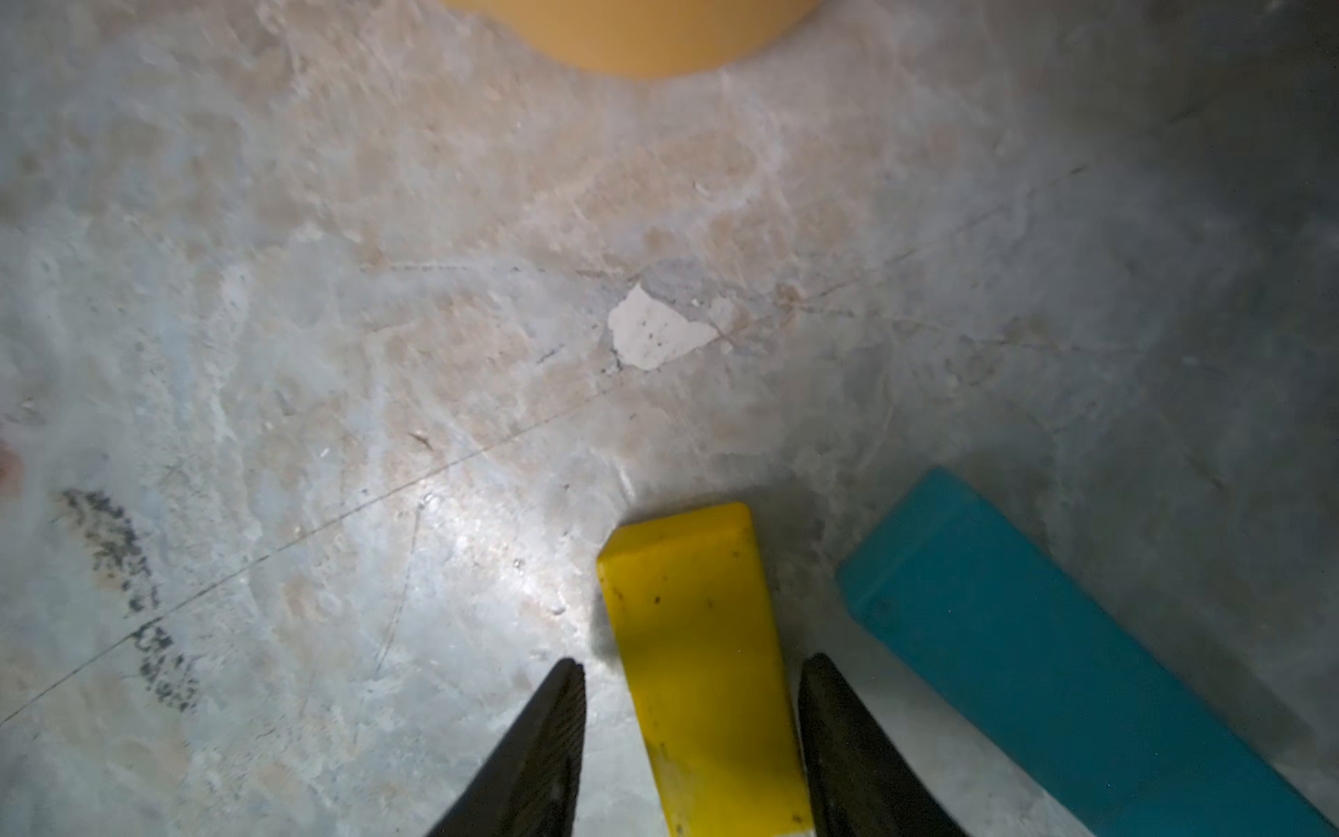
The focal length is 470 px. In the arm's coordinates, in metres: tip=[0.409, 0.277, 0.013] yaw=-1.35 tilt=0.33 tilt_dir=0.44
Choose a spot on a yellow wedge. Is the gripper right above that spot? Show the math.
Yellow wedge: at (696, 614)
Going straight down, the gripper lands at: (680, 682)
Error right in the image ≈ 0.004 m
Error up in the image ≈ 0.019 m
Image right, in the arm's axes = (cos(yaw), sin(yaw)) = (cos(-1.35), sin(-1.35)) = (0.219, -0.976)
Image up, in the arm's axes = (-sin(yaw), cos(yaw)) = (0.976, 0.219)
Move = error right × image right + error up × image up = 0.004 × (0.219, -0.976) + 0.019 × (0.976, 0.219) = (0.019, 0.000) m
Goal = tip + move = (0.409, 0.277) + (0.019, 0.000) = (0.428, 0.277) m
Length of the move = √(0.019² + 0.000²) = 0.019 m
Lined up (within 0.02 m)? 0.019 < 0.02, so yes
